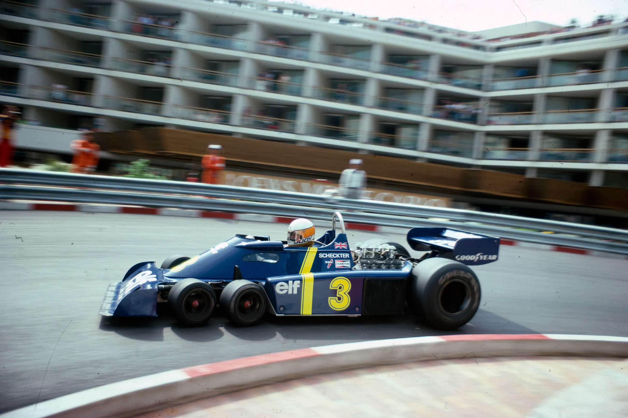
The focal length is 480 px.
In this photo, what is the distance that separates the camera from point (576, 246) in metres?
10.7

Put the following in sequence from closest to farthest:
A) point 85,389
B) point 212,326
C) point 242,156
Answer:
point 85,389, point 212,326, point 242,156

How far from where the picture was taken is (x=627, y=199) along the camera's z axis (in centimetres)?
2241

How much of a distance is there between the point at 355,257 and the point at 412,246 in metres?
0.94

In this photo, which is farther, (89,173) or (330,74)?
(330,74)

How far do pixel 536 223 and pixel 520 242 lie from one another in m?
0.60

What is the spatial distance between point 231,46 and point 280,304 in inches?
890

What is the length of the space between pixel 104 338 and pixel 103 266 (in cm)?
246

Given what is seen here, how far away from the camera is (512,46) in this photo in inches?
1063

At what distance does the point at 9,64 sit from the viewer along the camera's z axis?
82.4 feet

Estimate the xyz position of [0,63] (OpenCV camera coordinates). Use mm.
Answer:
(-16345, -7566, 25062)

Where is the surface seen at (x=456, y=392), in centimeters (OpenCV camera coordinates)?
(109, 140, 368)

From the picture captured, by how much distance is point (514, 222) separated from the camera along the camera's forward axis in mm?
10953

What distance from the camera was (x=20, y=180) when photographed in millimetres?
9070

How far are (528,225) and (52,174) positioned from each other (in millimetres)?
10206

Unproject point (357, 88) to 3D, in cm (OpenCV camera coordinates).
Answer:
(241, -664, 2647)

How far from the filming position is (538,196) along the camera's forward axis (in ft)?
75.9

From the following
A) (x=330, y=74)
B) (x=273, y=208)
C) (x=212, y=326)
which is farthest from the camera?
(x=330, y=74)

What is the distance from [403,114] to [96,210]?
1950 centimetres

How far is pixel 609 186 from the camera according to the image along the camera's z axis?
23.3 m

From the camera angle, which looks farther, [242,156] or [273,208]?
[242,156]

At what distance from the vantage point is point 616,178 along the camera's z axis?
79.0 feet
